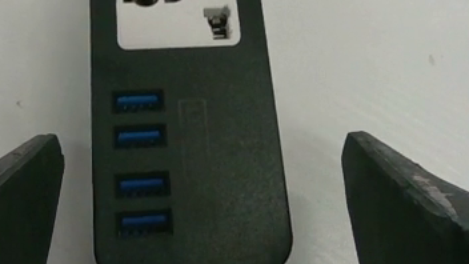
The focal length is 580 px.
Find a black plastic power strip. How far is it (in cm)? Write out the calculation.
Location: (187, 164)
Opposite edges: (91, 39), (264, 31)
Size in pixels = sqrt((264 - 91)^2 + (39 - 31)^2) = 173 px
Real size: about 4.7 cm
Depth = focal length * real size / size in pixels = 580 * 4.7 / 173 = 15.8 cm
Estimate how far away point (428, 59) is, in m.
0.207
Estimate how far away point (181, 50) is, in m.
0.156
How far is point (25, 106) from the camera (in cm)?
18.3
